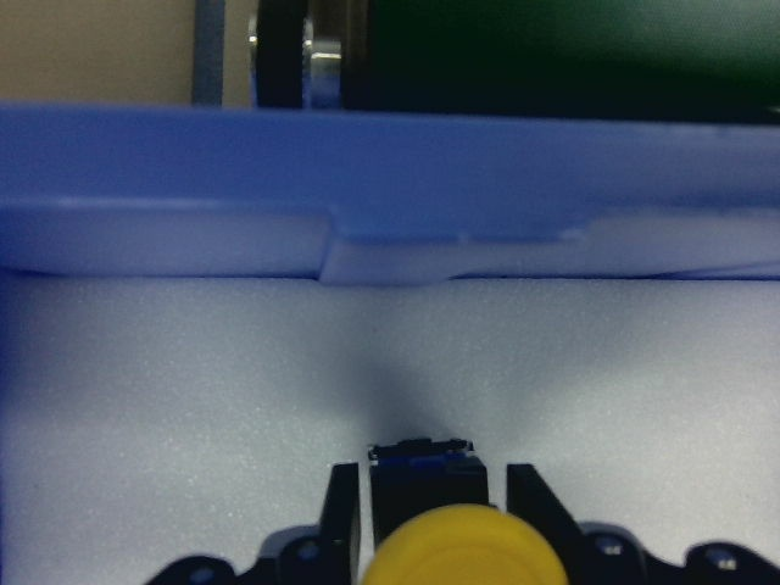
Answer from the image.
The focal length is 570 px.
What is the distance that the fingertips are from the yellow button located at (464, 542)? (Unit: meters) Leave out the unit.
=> 0.050
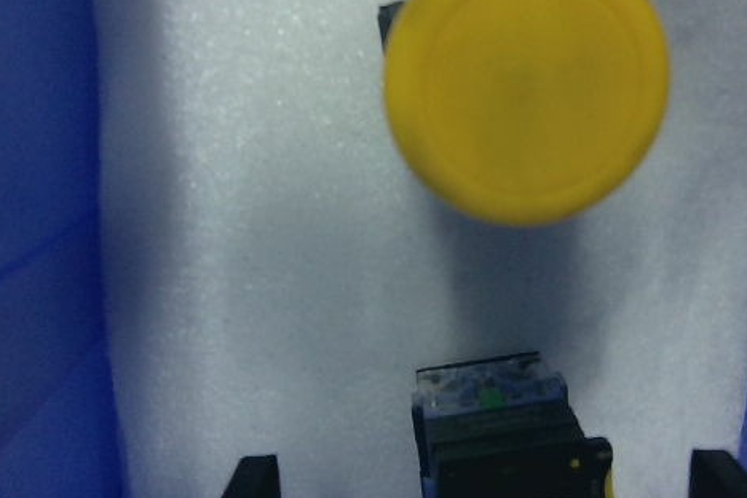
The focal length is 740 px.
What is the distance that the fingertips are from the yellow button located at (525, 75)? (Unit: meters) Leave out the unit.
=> 0.100
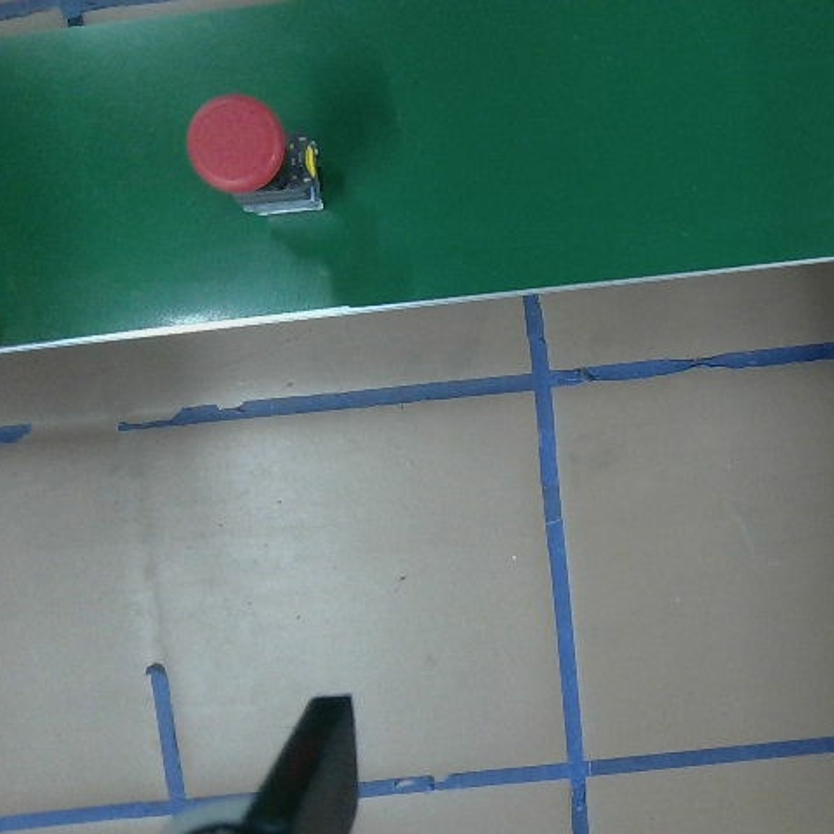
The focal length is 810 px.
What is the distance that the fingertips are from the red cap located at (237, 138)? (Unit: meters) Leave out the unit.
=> 0.282
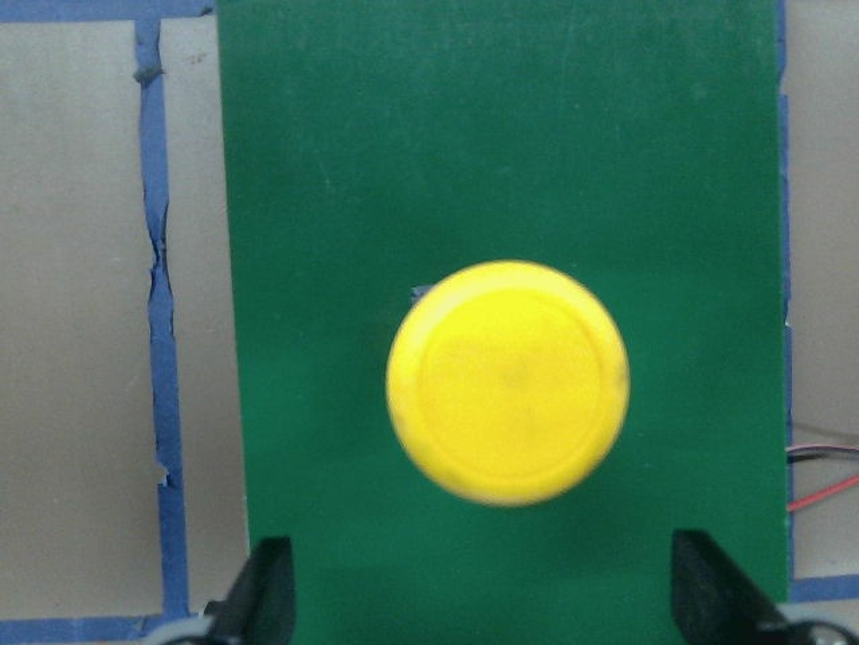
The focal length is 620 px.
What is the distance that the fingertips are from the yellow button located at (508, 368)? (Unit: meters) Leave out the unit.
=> 0.058
